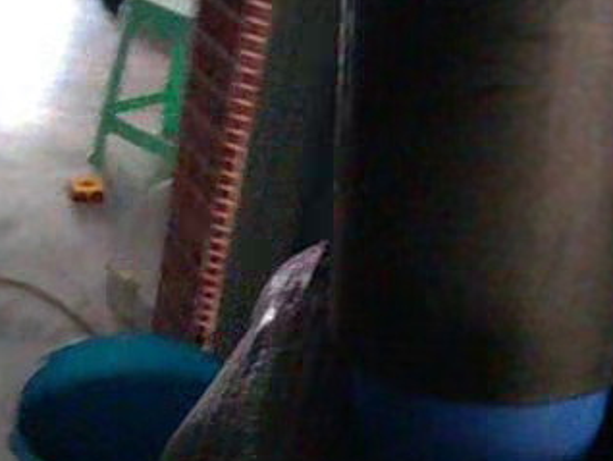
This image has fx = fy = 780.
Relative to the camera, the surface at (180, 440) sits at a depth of 0.067 meters.
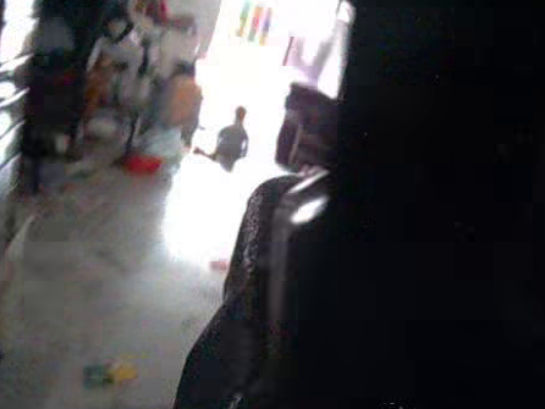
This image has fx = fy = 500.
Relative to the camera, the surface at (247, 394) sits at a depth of 0.057 meters.
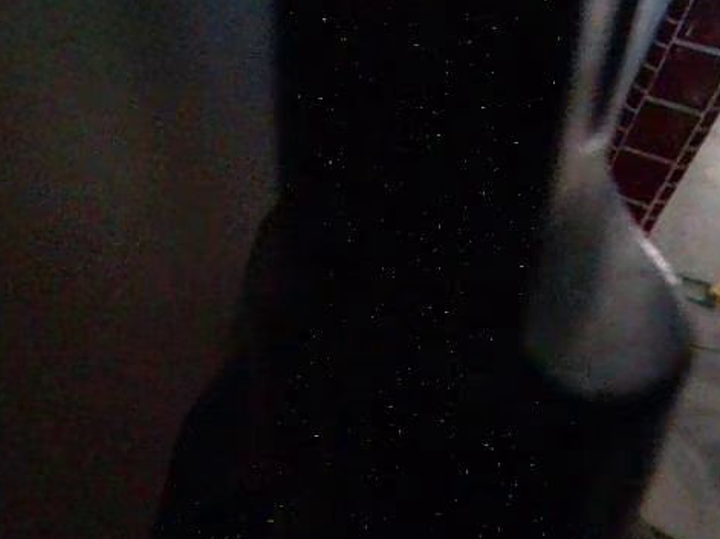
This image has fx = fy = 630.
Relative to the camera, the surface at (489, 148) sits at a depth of 0.068 meters.
